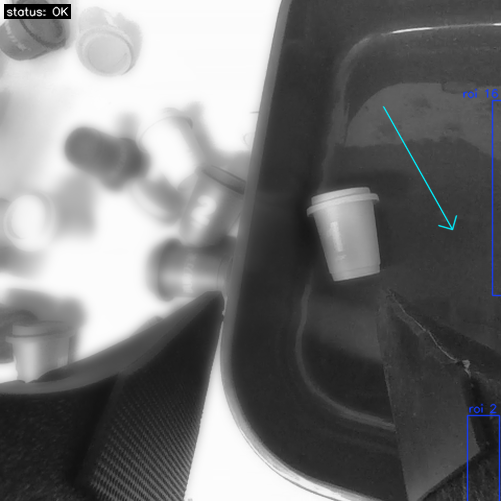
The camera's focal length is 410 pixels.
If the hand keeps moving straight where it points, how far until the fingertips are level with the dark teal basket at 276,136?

~7.9cm.

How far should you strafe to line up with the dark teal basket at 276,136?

Left by 0.5cm.

